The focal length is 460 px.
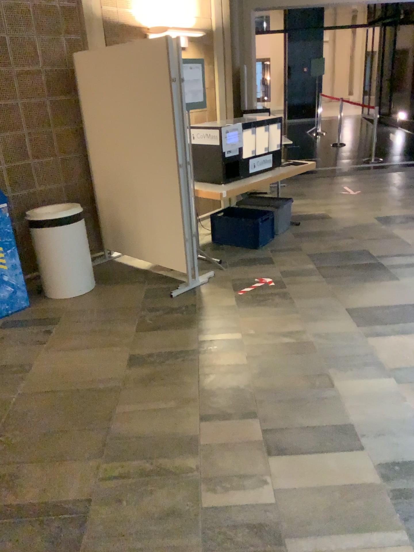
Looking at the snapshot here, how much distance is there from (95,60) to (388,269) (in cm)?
309

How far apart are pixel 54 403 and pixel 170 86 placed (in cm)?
234

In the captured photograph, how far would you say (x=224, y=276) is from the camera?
4.13 m

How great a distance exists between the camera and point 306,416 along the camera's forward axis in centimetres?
231

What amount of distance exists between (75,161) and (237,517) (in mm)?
3578

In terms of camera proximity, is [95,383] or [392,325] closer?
[95,383]

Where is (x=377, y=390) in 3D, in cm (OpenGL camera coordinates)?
(92, -65, -246)

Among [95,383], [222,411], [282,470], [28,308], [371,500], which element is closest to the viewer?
[371,500]

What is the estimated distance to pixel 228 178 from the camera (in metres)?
4.42

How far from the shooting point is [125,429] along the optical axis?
2.31 metres

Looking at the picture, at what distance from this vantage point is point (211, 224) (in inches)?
196

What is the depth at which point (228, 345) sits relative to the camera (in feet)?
9.87

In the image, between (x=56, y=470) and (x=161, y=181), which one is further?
(x=161, y=181)

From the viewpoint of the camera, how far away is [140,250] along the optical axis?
4.22 meters

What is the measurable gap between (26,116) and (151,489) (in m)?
3.30

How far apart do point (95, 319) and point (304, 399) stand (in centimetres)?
176

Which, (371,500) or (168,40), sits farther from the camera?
(168,40)

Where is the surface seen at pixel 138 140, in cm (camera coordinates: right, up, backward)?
(-55, 106, -372)

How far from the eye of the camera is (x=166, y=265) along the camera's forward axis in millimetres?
4066

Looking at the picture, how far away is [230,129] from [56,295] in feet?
7.35

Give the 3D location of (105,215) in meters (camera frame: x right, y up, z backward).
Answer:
(-0.98, 0.53, -4.48)

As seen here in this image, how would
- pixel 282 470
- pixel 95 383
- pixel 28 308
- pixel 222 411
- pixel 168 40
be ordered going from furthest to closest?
pixel 28 308, pixel 168 40, pixel 95 383, pixel 222 411, pixel 282 470

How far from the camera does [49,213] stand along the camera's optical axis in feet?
12.6
